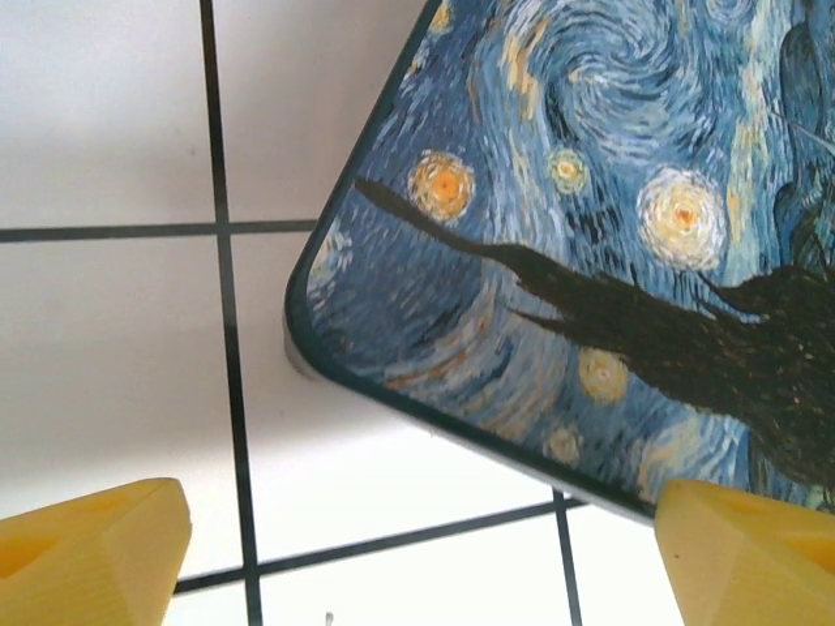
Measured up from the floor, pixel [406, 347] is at 7.5 centimeters.
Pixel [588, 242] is 7.5 centimeters above the floor.
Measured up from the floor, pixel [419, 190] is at 7.5 centimeters.
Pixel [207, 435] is 0.0 centimeters above the floor.
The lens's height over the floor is 16.0 centimeters.
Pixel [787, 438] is 7.5 centimeters above the floor.
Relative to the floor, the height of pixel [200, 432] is 0.0 centimeters.
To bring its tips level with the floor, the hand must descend 6.7 centimeters.
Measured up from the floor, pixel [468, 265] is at 7.5 centimeters.
